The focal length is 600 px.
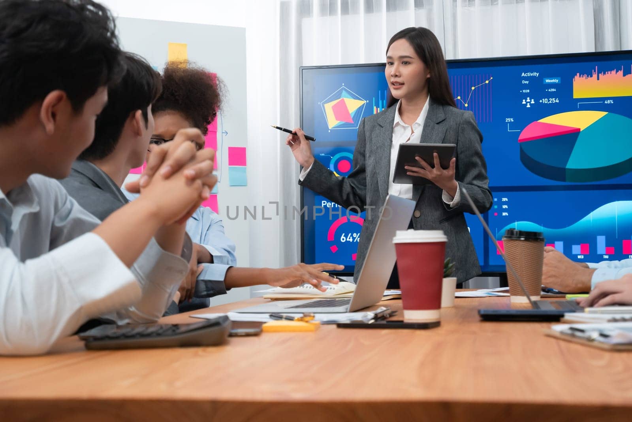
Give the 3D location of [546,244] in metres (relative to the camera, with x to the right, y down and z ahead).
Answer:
(1.16, 0.17, 3.01)

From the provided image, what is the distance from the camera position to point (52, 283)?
2.01 ft

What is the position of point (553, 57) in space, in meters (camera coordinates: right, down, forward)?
(1.26, -0.81, 3.16)

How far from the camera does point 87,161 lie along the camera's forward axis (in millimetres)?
1347

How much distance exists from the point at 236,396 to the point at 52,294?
0.96 feet

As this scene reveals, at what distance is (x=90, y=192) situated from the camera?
126 centimetres

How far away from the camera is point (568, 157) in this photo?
3.14 m

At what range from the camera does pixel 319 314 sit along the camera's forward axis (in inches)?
39.4

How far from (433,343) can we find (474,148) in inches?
77.6

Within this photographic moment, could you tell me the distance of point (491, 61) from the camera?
10.5 feet

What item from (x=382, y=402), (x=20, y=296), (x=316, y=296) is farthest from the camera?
(x=316, y=296)

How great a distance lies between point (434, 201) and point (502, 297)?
41.7 inches

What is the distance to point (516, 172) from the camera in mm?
3156

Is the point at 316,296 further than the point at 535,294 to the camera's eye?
Yes

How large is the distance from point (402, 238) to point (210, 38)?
107 inches

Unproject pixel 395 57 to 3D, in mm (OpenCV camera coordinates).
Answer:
(358, -690, 2693)

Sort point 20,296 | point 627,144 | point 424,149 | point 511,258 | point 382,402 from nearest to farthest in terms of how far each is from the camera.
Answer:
point 382,402 < point 20,296 < point 511,258 < point 424,149 < point 627,144

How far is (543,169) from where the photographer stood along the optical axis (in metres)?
3.14

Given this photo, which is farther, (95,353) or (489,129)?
(489,129)

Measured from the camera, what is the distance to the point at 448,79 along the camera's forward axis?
266 centimetres

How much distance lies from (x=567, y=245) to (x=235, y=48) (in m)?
2.07

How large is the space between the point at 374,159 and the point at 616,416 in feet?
7.73
